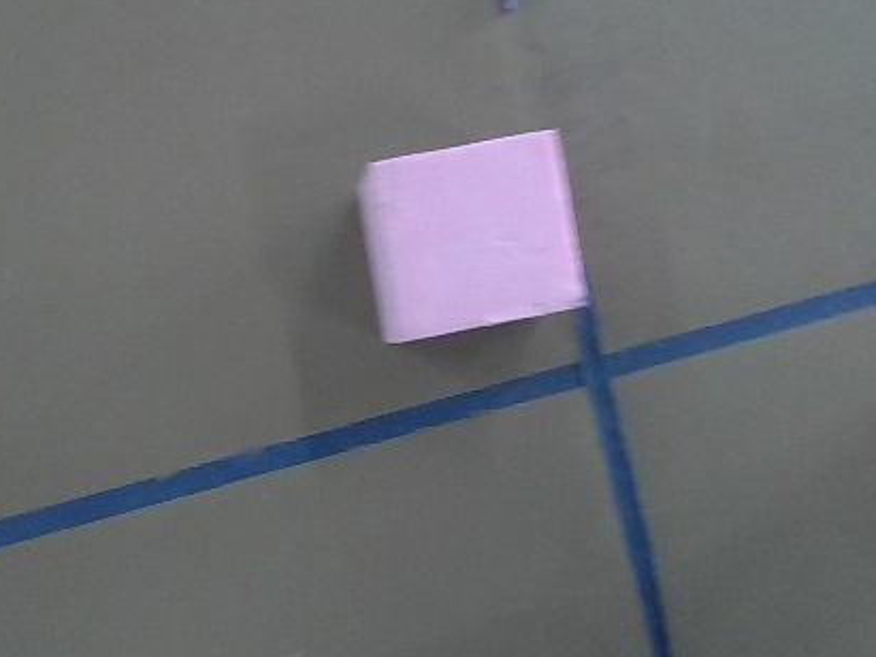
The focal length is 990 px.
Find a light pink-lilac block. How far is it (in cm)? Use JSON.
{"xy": [469, 227], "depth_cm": 32.1}
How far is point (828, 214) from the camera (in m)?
0.399
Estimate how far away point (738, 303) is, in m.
0.392
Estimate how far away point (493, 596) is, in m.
0.373
